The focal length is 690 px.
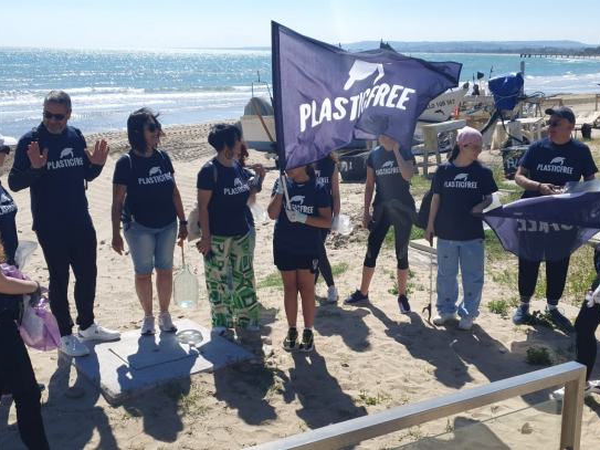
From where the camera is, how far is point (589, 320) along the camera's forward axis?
15.0ft

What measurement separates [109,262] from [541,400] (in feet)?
23.8

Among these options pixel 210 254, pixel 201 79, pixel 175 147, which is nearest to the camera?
pixel 210 254

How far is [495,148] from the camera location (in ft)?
59.2

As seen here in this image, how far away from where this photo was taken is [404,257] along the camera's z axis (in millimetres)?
6684

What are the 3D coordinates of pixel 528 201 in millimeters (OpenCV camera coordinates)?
(1934, -196, 5717)

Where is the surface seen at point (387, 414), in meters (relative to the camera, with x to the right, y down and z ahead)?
(0.28, 0.62, 2.23)

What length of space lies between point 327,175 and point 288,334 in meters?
1.47

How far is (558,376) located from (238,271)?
357 cm

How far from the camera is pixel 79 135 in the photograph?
5481 mm

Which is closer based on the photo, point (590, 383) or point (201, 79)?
point (590, 383)

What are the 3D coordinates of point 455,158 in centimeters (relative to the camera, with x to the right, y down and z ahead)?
(133, -57, 582)

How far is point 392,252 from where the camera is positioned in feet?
29.2

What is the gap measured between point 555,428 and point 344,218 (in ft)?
10.1

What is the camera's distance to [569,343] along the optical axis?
19.0 ft

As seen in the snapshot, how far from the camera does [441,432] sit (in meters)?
2.49

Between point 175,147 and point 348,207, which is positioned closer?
point 348,207

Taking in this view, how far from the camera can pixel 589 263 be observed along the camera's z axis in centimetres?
792

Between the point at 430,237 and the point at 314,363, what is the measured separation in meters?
1.55

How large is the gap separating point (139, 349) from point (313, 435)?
387cm

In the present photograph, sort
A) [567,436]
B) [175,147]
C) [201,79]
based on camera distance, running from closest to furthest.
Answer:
[567,436] < [175,147] < [201,79]

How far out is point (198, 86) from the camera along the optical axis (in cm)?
6185

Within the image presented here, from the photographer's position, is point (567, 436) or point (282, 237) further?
point (282, 237)
